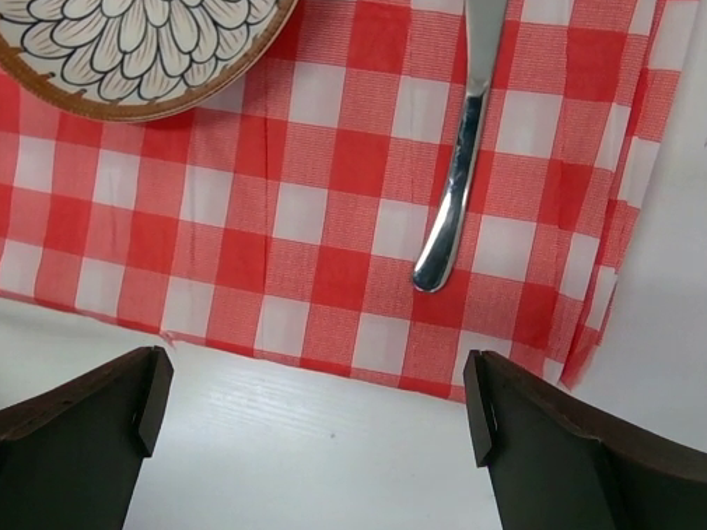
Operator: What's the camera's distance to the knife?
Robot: 29.6 centimetres or so.
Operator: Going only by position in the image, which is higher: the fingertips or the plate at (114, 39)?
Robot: In the image, the plate at (114, 39) appears higher than the fingertips.
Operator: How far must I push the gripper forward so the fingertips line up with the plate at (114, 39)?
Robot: 22.1 centimetres.
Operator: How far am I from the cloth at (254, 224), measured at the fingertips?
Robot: Estimated at 17.5 centimetres.
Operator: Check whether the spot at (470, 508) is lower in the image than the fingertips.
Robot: Yes.
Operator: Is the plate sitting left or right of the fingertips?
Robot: Left, judging by the image.
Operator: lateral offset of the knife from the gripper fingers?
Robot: Roughly 6.3 centimetres right for the knife.
